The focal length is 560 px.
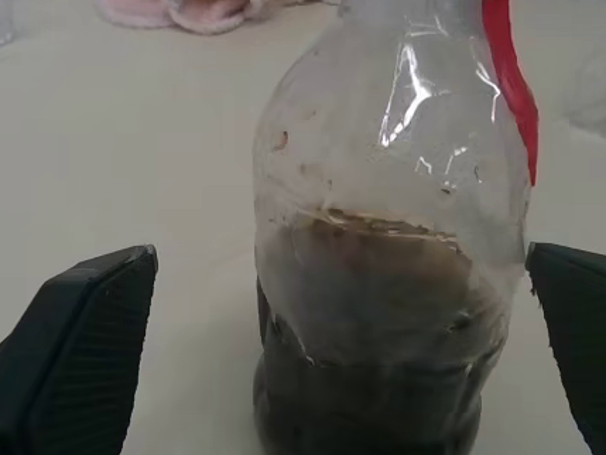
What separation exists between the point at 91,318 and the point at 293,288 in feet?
0.161

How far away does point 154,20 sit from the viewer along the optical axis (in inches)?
17.76

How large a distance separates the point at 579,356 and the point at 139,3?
46.1cm

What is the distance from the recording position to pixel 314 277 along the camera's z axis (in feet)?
0.364

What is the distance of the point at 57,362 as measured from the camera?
6.4cm

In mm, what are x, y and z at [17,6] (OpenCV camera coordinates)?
(-241, -187, 459)

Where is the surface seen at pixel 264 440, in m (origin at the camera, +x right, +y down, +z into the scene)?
(-0.011, 0.063, 0.166)

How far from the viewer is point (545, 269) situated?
3.76 inches

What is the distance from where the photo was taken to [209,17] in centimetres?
45.2

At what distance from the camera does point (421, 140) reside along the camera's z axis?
0.098 meters

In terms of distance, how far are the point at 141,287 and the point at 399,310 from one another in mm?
47

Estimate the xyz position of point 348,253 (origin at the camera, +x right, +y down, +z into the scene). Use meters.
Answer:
(0.008, 0.005, 0.105)

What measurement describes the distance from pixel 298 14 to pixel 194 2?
0.104 meters

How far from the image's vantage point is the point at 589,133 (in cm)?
36.9

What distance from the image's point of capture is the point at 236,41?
1.458 ft

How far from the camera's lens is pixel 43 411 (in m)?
0.061

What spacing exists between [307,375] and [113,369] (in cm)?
5.3

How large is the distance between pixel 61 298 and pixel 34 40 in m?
0.404
